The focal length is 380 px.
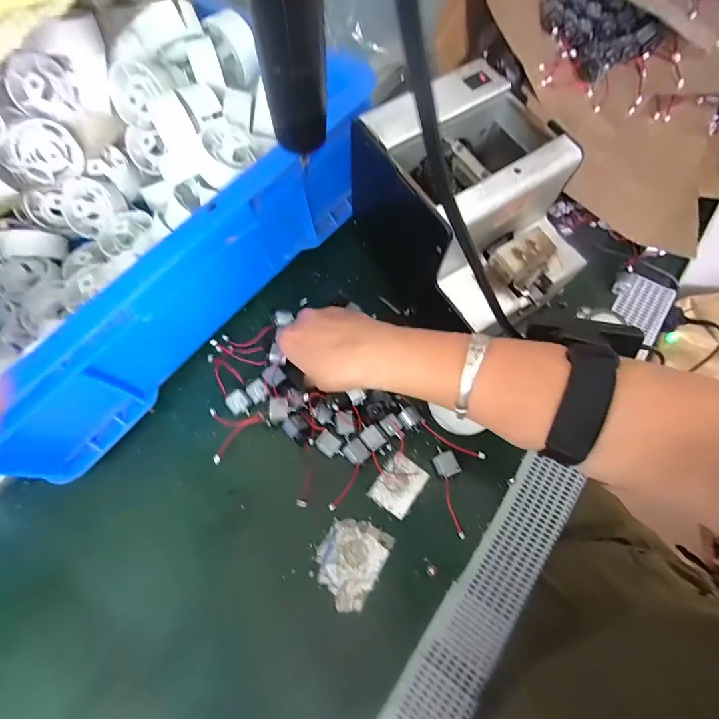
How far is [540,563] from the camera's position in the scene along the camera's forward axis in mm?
307

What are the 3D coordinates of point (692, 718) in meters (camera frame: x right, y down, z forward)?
(0.135, 0.146, 0.153)

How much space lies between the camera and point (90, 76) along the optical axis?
0.343 meters

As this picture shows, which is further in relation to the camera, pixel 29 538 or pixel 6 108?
pixel 6 108

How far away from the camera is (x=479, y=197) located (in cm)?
25.8

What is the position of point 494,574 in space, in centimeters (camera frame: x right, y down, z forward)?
(11.0, 17.5, 30.7)

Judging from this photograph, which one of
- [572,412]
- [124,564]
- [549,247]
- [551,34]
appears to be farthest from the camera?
[551,34]

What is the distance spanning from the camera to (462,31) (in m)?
0.403

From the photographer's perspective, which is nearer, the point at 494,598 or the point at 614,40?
the point at 494,598

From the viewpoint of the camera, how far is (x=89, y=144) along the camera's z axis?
384 mm

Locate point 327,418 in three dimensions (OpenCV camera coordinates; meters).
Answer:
(-0.029, 0.053, 0.341)

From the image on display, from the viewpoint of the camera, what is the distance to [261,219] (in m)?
0.293

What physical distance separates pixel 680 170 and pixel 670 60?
0.430 ft

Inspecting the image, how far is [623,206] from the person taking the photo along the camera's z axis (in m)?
0.550

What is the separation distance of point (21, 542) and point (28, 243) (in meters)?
0.272

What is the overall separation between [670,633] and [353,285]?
345 millimetres

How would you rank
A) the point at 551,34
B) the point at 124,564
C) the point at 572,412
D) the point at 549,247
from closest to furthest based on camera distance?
1. the point at 572,412
2. the point at 549,247
3. the point at 124,564
4. the point at 551,34

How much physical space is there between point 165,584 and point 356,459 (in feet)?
0.777

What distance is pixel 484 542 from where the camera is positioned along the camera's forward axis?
0.316 metres

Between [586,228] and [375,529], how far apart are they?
36.1 centimetres

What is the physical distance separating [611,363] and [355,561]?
243 mm

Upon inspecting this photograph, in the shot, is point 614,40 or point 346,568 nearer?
point 346,568

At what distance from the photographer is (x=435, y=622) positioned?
29.9cm
